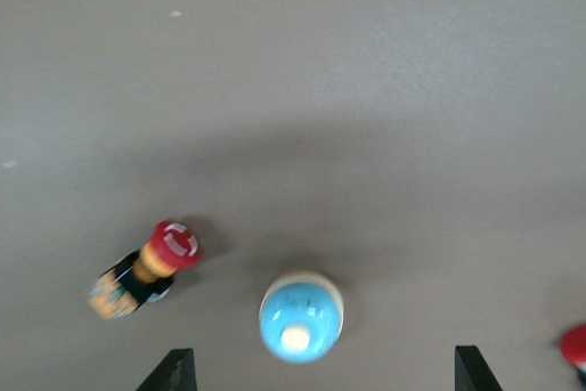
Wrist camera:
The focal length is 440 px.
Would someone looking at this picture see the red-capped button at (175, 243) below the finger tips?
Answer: no
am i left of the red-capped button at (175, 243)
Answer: no
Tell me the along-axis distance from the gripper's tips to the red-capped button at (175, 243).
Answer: 14.9 centimetres
